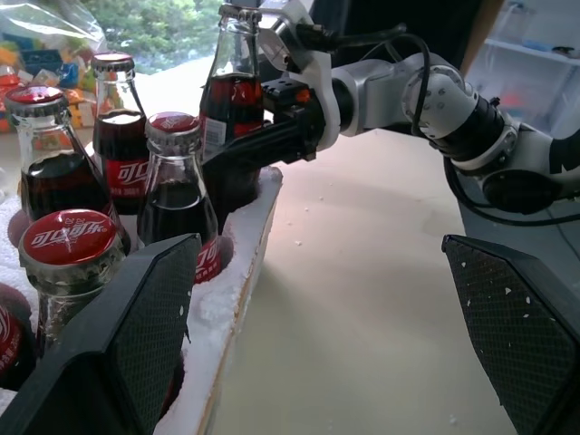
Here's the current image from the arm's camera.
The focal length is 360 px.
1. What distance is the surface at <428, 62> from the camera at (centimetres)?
It's 29.0 cm away.
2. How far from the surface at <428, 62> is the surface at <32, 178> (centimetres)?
About 29.2 cm apart.
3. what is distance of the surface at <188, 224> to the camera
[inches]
Somewhere near 7.9 in.
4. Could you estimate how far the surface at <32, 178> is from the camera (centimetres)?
The surface at <32, 178> sits about 19.2 cm away.
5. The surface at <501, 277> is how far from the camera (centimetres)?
7.6 cm, roughly.
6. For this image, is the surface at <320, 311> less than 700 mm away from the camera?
Yes.
